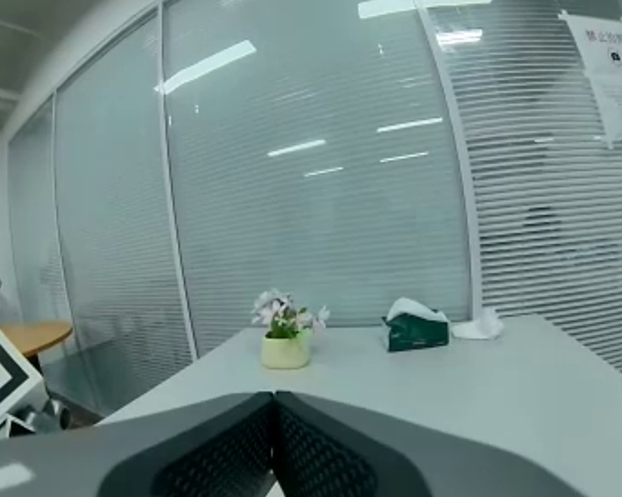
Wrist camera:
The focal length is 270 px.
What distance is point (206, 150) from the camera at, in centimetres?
Estimated at 100.8 cm.
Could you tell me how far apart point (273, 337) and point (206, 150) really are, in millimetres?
777 mm
